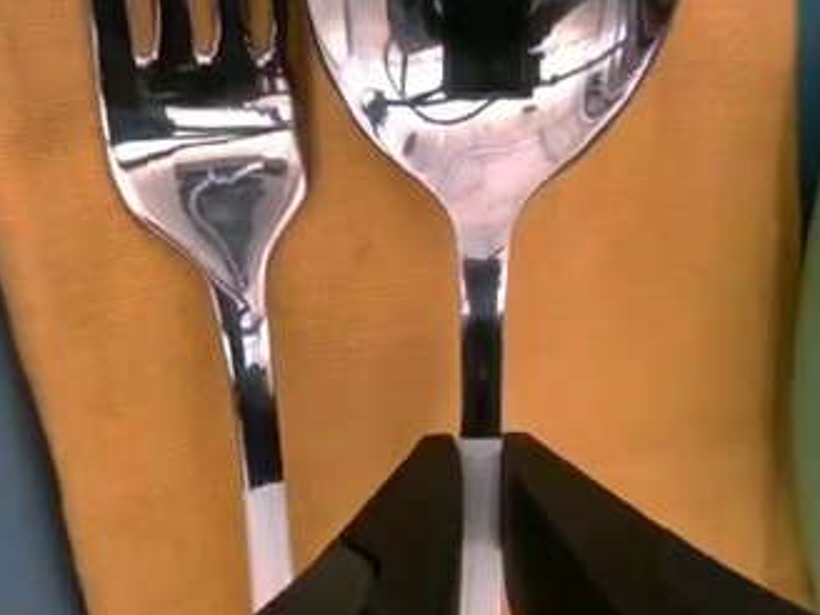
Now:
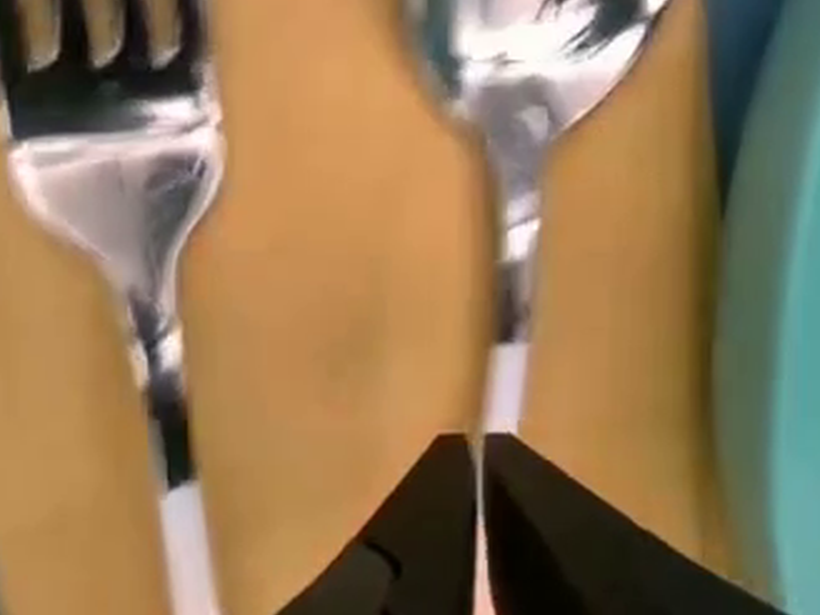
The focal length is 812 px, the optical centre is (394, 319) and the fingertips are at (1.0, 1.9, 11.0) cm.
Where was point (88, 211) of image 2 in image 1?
[183, 210]
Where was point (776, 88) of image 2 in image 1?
out of view
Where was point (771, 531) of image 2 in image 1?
out of view
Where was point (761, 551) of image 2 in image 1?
out of view
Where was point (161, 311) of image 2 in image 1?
[246, 309]
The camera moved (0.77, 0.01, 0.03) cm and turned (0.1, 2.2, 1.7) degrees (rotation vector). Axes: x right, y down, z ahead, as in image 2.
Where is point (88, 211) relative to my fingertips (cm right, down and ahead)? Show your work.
Same point in image 1: (183, 210)
Lens distortion: small
Corrected for the turn = (183, 210) rotated by (-0.1, -2.2, -1.7) degrees = (146, 217)
Parallax in x = 146 - 88 = 58 px
Pixels from centre = 146 - 394 = -248 px
Depth = (focal length × move right - pixels from centre × move ahead) / parallax = (812 × 0.77 - (-248) × 0.03) / 58 = (625.24 - (-7.44)) / 58 = 632.68 / 58 = 10.9 cm
Right of the camera = (x - centre x) × depth / focal length = (88 - 394) × 10.9 / 812 = -4.1 cm
Down from the camera = (y - centre y) × depth / focal length = (211 - 319) × 10.9 / 812 = -1.4 cm
From the fingertips = (right, down, depth) - fingertips = (-4.1, -1.4, 10.9) - (1.0, 1.9, 11.0) = (-5.1, -3.3, -0.1) cm
If I closed now, would that point be between the fingertips? no
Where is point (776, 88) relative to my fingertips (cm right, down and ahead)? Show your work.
Same point in image 1: out of view, so can't triangulate
Estimated depth ≈ 13.2 cm
Right of the camera = (x - centre x) × depth / focal length = (776 - 394) × 13.2 / 812 = 6.2 cm
Down from the camera = (y - centre y) × depth / focal length = (88 - 319) × 13.2 / 812 = -3.8 cm
From the fingertips = (right, down, depth) - fingertips = (6.2, -3.8, 13.2) - (1.0, 1.9, 11.0) = (5.2, -5.7, 2.2) cm
If I closed now, would that point be between the fingertips? no
